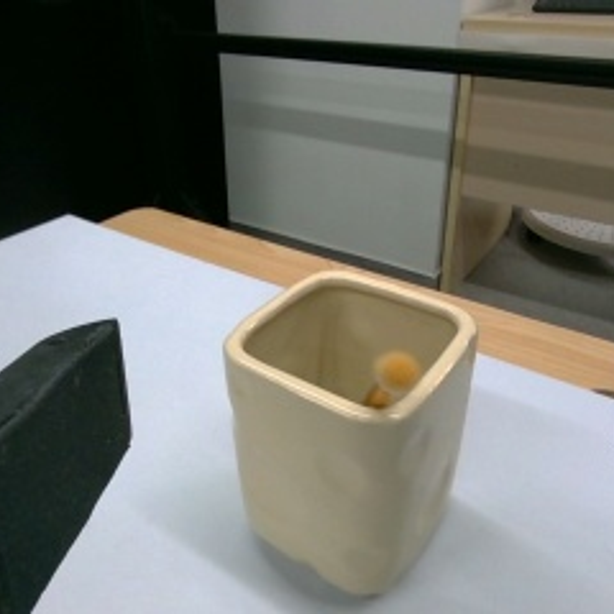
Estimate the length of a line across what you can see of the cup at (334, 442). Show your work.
True span ≈ 12.5 cm
Edge pixels: (314, 569), (362, 276)
Apparent span = √((362 - 314)² + (569 - 276)²) = 297 px
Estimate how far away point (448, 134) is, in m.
1.360
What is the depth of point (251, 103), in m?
1.669
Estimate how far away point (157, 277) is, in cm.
47.6
